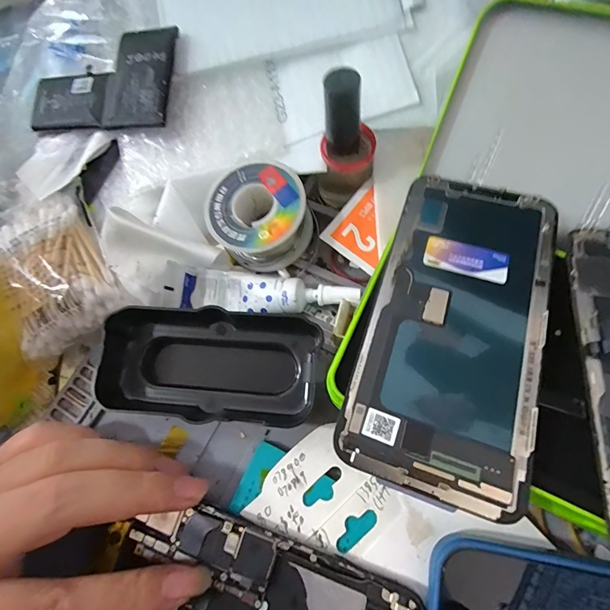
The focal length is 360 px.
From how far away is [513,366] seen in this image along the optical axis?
5.50 inches

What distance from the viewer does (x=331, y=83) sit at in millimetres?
160

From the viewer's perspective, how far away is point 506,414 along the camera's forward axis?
133mm

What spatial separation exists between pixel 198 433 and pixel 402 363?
11.4cm

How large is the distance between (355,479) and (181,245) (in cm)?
14.9

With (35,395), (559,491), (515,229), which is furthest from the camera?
(35,395)

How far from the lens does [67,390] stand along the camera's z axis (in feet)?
0.670

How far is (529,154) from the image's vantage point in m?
0.173

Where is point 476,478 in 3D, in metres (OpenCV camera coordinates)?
(0.060, 0.061, 0.126)

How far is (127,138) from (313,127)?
110 millimetres

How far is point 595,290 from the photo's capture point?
0.149 metres

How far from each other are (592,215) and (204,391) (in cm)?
20.8

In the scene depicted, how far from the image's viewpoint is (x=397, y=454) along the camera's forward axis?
131mm

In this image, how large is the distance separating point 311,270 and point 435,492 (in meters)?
0.127

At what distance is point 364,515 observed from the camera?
0.533ft

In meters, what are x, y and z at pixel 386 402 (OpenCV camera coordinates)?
(0.031, 0.038, 0.139)

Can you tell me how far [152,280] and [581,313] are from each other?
210mm

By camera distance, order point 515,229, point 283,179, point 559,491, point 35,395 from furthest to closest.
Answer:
point 35,395 → point 283,179 → point 515,229 → point 559,491

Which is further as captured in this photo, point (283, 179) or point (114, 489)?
point (283, 179)

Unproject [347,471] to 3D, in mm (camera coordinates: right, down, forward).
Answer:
(20, 78, 169)

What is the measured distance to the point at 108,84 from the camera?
213mm

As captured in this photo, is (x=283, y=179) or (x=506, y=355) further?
(x=283, y=179)

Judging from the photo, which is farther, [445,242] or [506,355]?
[445,242]
